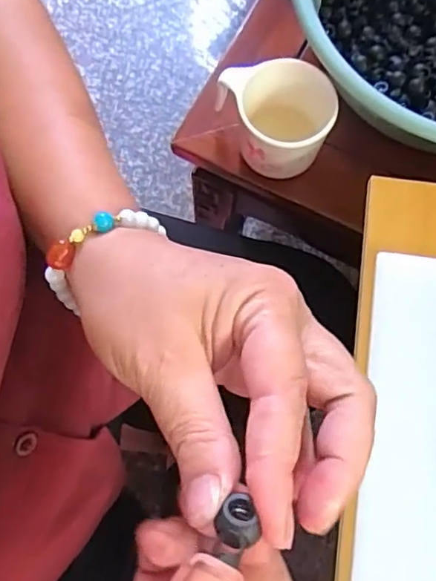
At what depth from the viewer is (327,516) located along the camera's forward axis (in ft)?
0.628

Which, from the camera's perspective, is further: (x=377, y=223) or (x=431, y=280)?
(x=377, y=223)

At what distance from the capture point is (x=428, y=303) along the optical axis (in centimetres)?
36.4

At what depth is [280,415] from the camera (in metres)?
0.184

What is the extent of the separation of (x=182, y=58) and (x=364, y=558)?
967 millimetres

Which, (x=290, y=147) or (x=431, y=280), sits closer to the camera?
(x=431, y=280)

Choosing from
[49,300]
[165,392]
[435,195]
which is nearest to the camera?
[165,392]

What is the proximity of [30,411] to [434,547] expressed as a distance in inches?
9.65

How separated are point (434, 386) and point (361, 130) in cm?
24.7

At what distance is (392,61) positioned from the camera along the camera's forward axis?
488mm

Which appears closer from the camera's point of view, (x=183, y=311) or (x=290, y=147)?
(x=183, y=311)

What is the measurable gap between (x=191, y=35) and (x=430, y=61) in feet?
2.373

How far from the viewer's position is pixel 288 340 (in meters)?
0.197

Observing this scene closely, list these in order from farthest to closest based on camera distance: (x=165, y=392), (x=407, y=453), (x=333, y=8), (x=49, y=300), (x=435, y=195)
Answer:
(x=333, y=8), (x=435, y=195), (x=407, y=453), (x=49, y=300), (x=165, y=392)

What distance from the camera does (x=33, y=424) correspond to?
0.966 ft

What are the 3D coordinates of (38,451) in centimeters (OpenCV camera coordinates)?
(-9.5, 8.5, 30.4)

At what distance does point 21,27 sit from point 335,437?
0.257 m

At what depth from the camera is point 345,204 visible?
1.650 ft

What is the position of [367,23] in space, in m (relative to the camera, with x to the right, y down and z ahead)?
(0.136, -0.243, 0.514)

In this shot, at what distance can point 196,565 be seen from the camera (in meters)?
0.166

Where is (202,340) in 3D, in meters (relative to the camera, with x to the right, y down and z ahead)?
(-0.005, 0.018, 0.202)

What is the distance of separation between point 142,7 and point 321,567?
109.1cm

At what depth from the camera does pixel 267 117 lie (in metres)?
0.518
